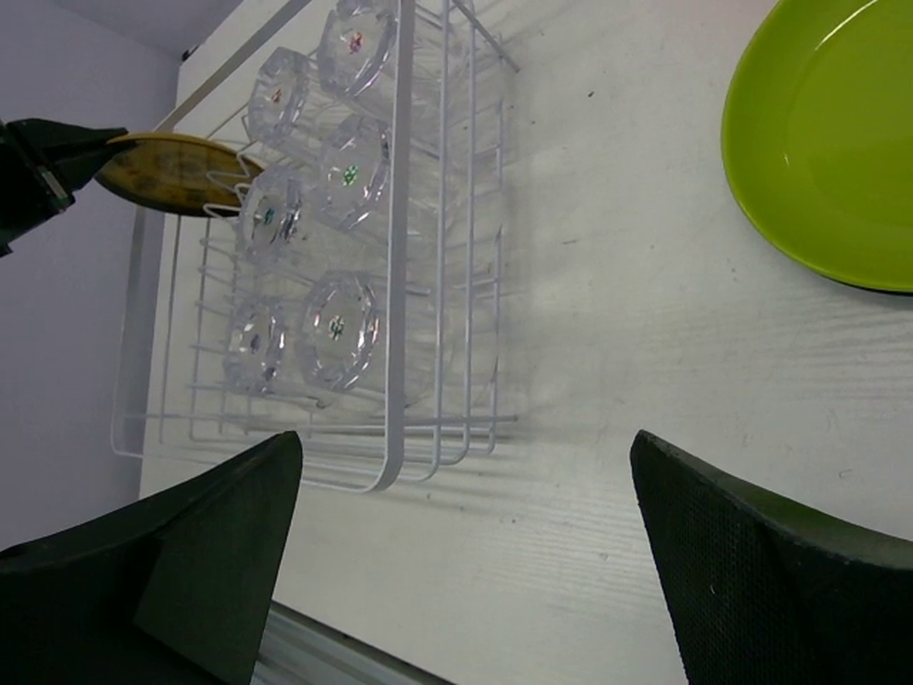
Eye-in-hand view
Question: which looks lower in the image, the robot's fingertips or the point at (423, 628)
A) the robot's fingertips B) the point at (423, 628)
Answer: B

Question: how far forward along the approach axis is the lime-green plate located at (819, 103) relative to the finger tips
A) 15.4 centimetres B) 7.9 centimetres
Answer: A

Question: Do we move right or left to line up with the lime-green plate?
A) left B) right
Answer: B

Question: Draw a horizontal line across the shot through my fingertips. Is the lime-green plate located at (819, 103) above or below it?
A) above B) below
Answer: A

